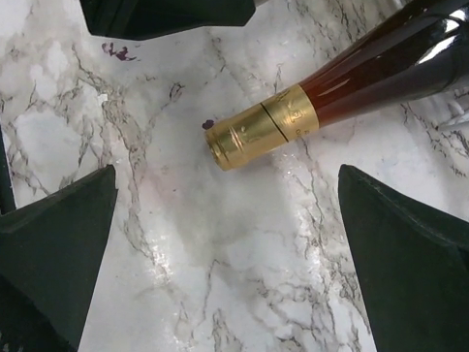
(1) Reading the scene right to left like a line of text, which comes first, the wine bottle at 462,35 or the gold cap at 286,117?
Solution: The wine bottle.
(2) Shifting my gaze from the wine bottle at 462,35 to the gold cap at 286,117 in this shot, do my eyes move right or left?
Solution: Left.
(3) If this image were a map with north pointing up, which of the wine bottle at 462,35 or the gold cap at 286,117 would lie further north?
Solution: The wine bottle.
